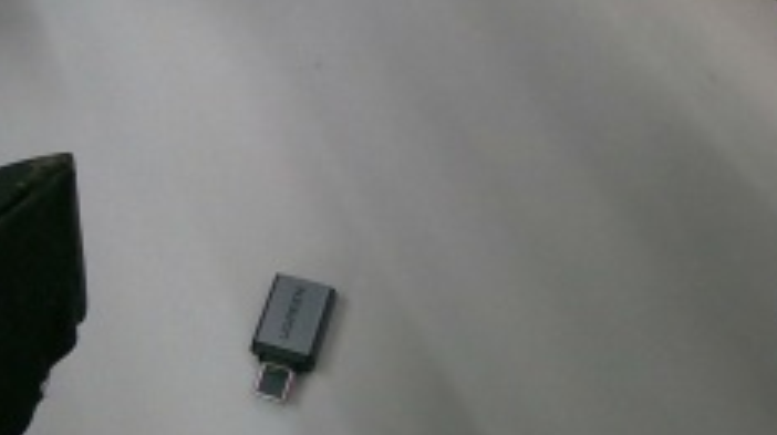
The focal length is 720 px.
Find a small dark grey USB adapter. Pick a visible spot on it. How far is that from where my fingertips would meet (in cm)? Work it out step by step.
Where the fingertips would meet: pixel (417, 164), depth ≈ 11.2 cm
Small dark grey USB adapter: pixel (290, 330), depth ≈ 16.0 cm
Forward = object depth − fingertip depth = 16.0 − 11.2 = 4.8 cm
Right of the fingertips ≈ -2.4 cm
Down from the fingertips ≈ 3.9 cm
Total distance = √(forward² + right² + down²) = √(4.8² + (-2.4)² + 3.9²) = 6.6 cm
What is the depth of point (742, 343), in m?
0.16
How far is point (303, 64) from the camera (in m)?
0.20
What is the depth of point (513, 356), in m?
0.16
